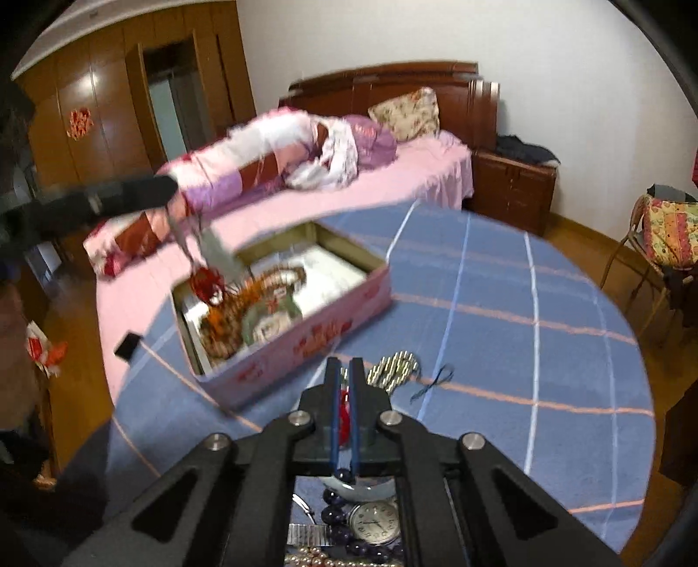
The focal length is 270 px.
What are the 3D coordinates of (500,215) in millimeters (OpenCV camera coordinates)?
(972, -504, 1367)

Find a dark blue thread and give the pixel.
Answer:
[436, 382]

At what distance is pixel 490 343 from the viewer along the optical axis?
21.0 centimetres

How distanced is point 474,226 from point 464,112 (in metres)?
1.48

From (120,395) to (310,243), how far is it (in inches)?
11.98

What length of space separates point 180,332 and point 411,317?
0.699ft

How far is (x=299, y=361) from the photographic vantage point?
0.22 m

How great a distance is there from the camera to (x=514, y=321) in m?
0.22

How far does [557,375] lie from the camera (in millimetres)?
167

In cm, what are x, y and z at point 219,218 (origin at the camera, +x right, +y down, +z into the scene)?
(-44.5, -29.2, 88.7)

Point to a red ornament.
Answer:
(207,284)

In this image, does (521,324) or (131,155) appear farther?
(131,155)

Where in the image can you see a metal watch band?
[306, 534]

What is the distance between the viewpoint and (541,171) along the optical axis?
102.9cm

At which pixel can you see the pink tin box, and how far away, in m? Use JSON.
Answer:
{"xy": [301, 323], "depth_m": 0.202}

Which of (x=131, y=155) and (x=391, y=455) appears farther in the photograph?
(x=131, y=155)

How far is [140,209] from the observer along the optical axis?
8.5 centimetres

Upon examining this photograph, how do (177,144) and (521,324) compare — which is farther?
(177,144)

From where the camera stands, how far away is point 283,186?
39.61 inches

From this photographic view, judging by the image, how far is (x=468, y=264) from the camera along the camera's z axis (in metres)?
0.29

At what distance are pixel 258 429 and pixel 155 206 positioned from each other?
170mm

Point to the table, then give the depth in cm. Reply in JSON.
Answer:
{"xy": [524, 305], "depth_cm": 22.9}
